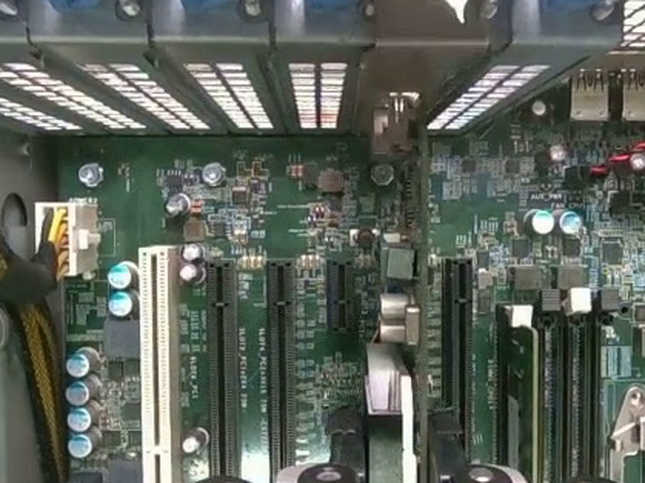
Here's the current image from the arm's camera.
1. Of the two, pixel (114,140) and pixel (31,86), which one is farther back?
pixel (114,140)
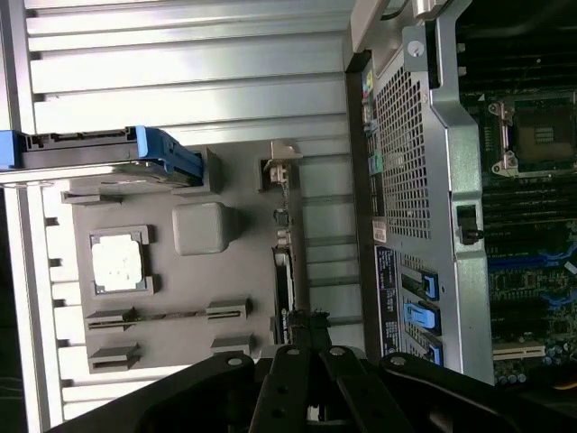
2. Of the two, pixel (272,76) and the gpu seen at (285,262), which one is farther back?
pixel (272,76)
